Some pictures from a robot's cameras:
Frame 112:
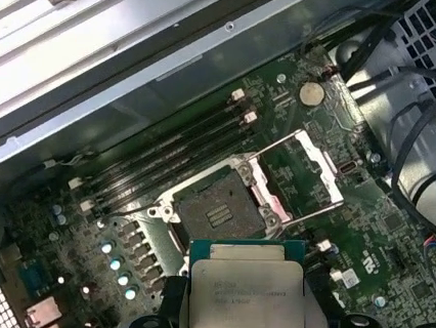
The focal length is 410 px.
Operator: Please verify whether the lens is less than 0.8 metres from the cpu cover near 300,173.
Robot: yes
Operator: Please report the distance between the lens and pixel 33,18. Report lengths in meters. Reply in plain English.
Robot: From the viewpoint of this photo, pixel 33,18 is 0.367 metres away.
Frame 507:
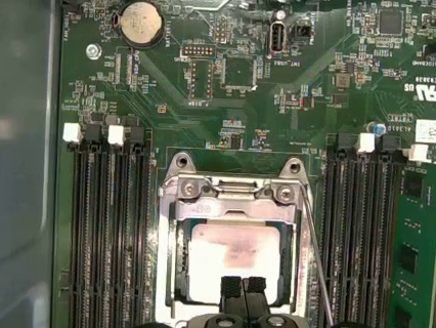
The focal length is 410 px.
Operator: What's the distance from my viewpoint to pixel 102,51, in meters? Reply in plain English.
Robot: The depth of pixel 102,51 is 0.197 metres.
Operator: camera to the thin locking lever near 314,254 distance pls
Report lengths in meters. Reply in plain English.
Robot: The thin locking lever near 314,254 appears at a camera distance of 0.204 metres.
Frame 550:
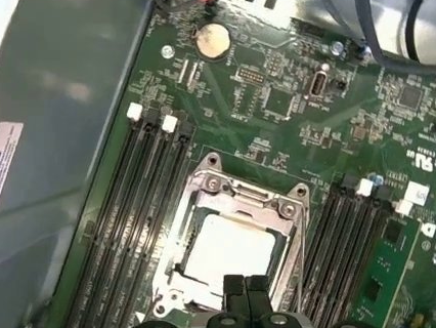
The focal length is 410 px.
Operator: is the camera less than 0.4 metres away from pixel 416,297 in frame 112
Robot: yes
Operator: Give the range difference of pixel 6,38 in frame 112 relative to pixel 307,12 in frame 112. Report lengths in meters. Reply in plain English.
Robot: The depth offset of pixel 6,38 in frame 112 relative to pixel 307,12 in frame 112 is 0.135 metres.
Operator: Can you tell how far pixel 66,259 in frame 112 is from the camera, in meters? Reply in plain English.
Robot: From the look of it, pixel 66,259 in frame 112 is 0.338 metres from the camera.
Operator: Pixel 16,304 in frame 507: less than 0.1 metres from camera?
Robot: no
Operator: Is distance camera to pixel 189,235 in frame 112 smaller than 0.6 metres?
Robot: yes
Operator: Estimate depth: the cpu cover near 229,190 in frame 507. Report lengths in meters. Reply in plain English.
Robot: The depth of the cpu cover near 229,190 in frame 507 is 0.198 metres.
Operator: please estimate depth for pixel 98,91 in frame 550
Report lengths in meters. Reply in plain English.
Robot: The scene depth at pixel 98,91 in frame 550 is 0.201 metres.
